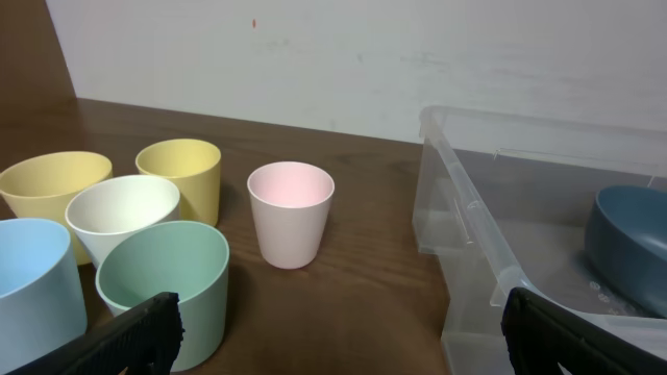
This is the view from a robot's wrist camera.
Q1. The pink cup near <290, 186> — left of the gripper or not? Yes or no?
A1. yes

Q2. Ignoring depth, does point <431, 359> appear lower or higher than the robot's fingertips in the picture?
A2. lower

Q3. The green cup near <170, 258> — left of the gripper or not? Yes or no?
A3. yes

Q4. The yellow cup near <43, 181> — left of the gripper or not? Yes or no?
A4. yes

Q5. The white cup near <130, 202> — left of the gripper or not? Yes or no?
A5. yes

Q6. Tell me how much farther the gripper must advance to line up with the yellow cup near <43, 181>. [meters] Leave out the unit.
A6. 0.203

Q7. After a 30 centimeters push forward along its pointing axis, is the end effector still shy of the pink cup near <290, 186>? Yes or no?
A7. no

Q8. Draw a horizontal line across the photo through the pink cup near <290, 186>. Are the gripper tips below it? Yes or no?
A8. yes

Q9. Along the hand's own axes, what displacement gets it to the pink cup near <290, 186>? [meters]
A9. left 0.046, down 0.077 and forward 0.237

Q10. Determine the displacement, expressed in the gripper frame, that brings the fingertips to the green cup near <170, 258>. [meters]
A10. left 0.124, down 0.087 and forward 0.133

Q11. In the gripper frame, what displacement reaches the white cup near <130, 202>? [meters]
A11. left 0.178, down 0.067 and forward 0.185

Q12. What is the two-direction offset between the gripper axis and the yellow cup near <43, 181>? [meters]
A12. left 0.264 and down 0.056

